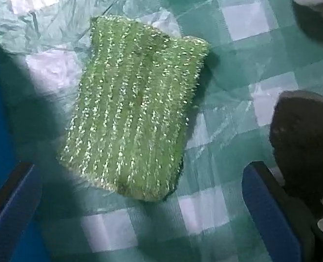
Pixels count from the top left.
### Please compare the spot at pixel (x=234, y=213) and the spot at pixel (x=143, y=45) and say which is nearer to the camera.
The spot at pixel (x=143, y=45)

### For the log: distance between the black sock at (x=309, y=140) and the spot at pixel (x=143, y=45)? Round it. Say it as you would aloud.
Eleven centimetres

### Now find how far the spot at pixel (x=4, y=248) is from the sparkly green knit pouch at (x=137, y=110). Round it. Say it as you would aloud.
Eleven centimetres

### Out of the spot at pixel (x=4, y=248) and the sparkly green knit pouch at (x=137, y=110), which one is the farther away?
The sparkly green knit pouch at (x=137, y=110)

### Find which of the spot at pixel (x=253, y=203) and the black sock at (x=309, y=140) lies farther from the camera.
The black sock at (x=309, y=140)

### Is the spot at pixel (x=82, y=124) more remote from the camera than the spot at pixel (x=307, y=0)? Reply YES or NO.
YES

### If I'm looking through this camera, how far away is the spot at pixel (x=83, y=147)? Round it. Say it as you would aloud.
Eighteen centimetres

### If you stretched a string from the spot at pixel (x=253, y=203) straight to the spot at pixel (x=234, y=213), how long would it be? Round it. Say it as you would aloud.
Nine centimetres

